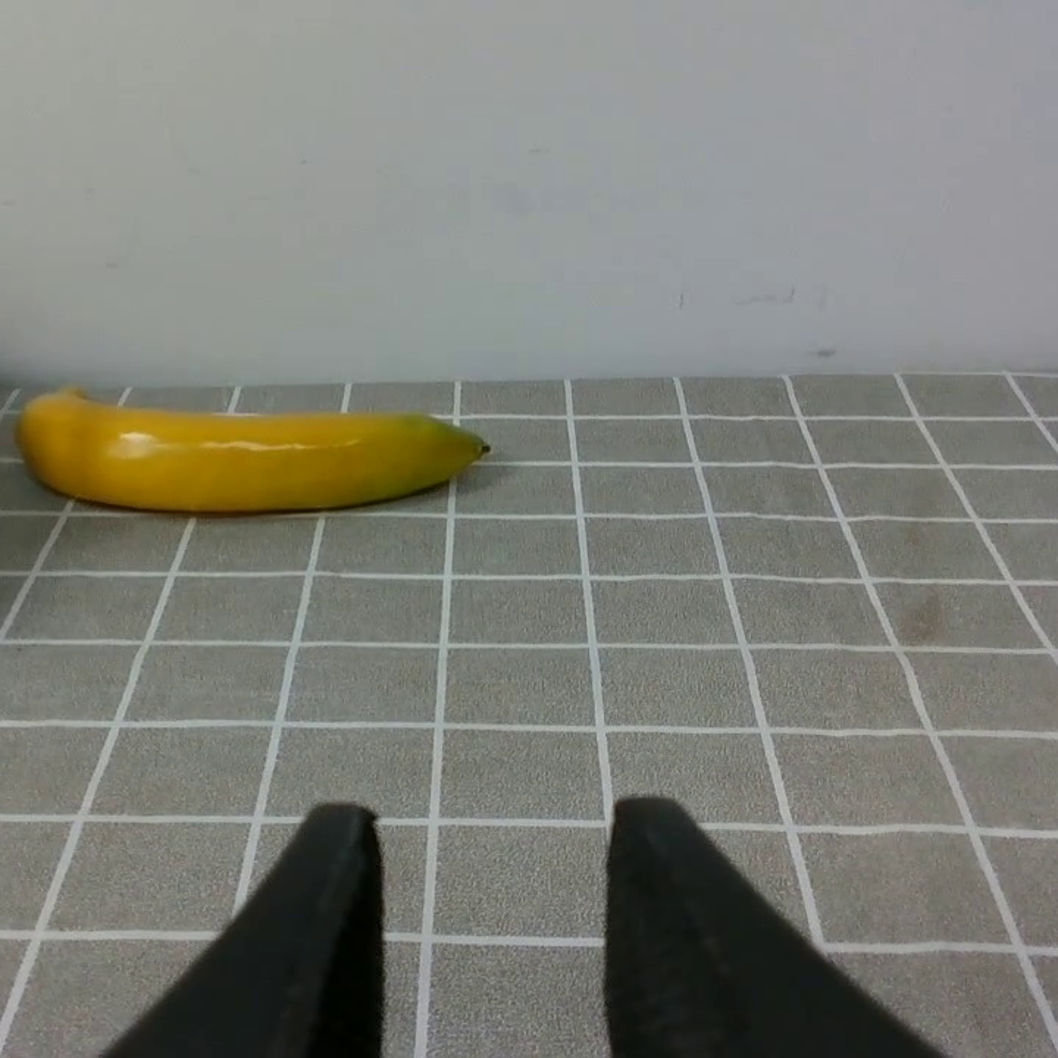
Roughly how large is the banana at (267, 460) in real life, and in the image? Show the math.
Real size ~ 16.6 cm
Edges: (18, 444), (458, 474)
Size in the image = sqrt((458 - 18)**2 + (474 - 444)**2) = 441 px
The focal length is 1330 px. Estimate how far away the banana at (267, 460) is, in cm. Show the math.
Distance from the camera = focal length * real size / size in the image = 1330 * 16.6 / 441 = 50.1 cm
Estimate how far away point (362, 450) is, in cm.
48.5
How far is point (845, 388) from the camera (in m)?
0.57
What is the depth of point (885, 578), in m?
0.46
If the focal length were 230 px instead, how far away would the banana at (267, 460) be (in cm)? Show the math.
Distance from the camera = focal length * real size / size in the image = 230 * 16.6 / 441 = 8.7 cm
